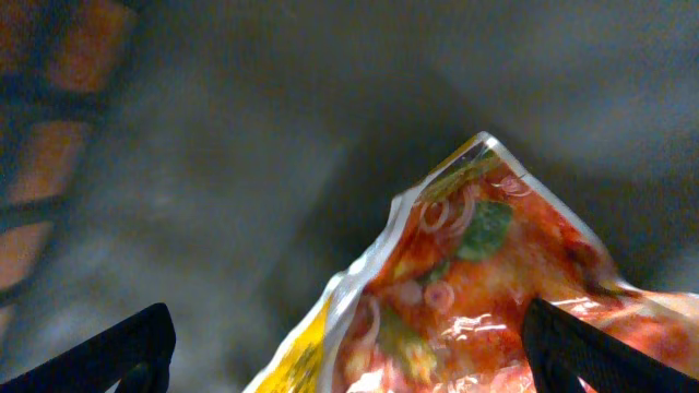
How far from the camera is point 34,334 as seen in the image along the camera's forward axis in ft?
0.45

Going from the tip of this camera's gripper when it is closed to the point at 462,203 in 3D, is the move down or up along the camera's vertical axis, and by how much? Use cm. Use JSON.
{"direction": "up", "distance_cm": 3.2}

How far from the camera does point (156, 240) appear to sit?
0.13 metres

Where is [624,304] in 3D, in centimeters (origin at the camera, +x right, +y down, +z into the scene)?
(8.2, 3.2, 10.5)

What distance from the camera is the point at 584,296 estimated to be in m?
0.11

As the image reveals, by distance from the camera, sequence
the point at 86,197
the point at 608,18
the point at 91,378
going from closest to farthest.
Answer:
the point at 91,378 → the point at 608,18 → the point at 86,197

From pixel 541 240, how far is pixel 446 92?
0.05 meters

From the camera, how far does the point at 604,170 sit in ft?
0.35

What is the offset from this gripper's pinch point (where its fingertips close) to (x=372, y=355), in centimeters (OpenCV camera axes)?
(0.8, 1.5, 1.3)

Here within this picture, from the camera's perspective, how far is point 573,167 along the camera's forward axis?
10.7 cm

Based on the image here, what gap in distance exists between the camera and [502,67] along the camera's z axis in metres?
0.10

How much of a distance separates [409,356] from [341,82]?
8.7 centimetres

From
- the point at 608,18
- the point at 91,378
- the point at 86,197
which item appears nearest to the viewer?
the point at 91,378

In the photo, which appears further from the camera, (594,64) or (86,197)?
(86,197)

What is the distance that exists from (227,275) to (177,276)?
20 millimetres

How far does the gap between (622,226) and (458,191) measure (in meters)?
0.05

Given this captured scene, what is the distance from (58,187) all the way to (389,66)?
0.12 meters

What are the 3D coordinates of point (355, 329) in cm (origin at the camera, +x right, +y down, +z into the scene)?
(0.2, 4.0, 10.9)

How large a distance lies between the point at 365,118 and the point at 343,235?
39 mm

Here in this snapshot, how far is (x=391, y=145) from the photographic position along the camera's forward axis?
11.2 centimetres

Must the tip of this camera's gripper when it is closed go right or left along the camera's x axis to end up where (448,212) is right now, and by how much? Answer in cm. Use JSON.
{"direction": "right", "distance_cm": 3.1}

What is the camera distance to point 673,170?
104 millimetres

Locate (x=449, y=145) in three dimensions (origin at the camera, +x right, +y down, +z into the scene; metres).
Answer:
(0.031, -0.016, 0.110)

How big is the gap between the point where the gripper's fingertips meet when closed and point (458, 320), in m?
0.04

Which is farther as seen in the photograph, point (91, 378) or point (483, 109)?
point (483, 109)

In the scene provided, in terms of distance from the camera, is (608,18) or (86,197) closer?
(608,18)

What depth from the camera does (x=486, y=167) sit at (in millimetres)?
108
